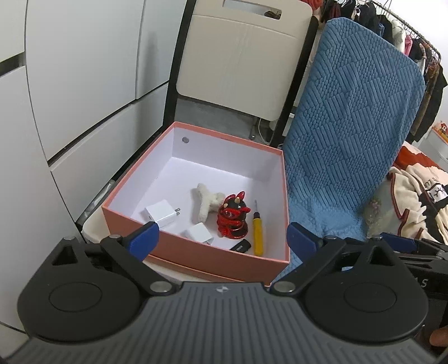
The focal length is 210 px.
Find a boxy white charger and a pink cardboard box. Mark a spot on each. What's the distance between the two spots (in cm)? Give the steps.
Boxy white charger: at (160, 214), depth ≈ 43.6 cm
Pink cardboard box: at (196, 248), depth ≈ 31.7 cm
Difference in the image plane ≈ 9.7 cm
Depth difference = 43.6 − 31.7 = 11.9 cm
Distance = √(difference in the image plane² + depth difference²) = √(9.7² + 11.9²) = 15.4 cm
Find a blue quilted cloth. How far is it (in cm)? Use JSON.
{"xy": [356, 134], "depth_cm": 50.1}
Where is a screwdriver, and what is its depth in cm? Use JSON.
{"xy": [258, 234], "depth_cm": 46.6}
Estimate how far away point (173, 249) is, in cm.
33.2
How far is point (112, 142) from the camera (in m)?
0.59
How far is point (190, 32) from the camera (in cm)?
47.1
